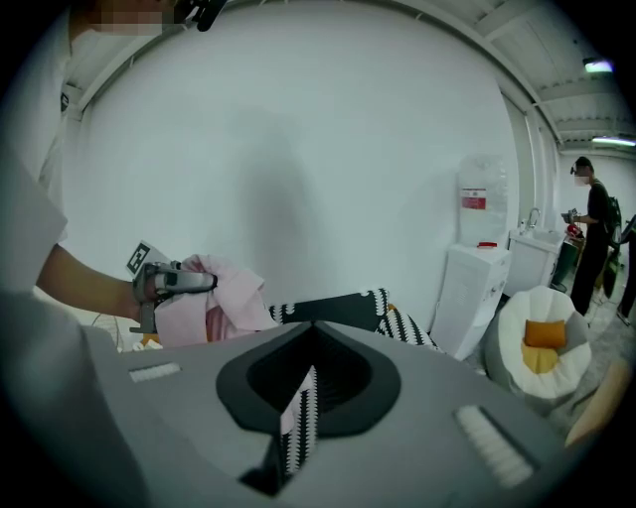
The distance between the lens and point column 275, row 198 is 65.1 cm.
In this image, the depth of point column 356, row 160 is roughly 61.2 cm.
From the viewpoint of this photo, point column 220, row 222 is 66.6 cm away.
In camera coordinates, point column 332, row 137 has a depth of 57.8 cm.
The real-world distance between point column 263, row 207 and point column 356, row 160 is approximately 48.1 cm.
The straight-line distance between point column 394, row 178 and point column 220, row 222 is 88.5 cm.
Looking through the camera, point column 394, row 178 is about 64.1 cm away.
